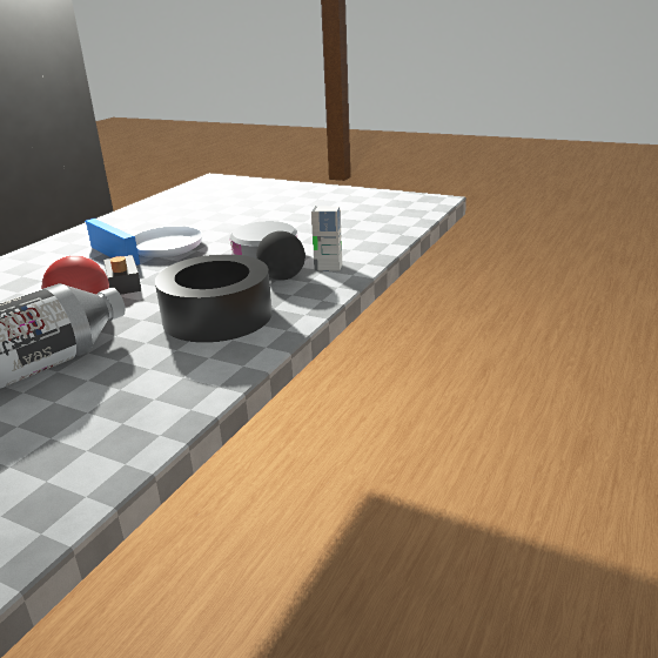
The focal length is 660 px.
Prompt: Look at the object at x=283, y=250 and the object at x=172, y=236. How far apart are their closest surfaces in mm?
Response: 126

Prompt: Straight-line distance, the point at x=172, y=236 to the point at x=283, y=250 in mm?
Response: 251

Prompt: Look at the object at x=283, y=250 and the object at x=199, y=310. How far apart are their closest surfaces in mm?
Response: 30

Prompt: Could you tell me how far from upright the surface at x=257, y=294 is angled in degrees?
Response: 0

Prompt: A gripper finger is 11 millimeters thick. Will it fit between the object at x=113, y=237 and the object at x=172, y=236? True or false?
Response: false

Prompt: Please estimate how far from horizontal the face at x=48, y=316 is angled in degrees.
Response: 50

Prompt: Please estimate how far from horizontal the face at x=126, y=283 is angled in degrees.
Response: 90

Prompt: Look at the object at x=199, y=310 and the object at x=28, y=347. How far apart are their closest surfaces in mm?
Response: 33

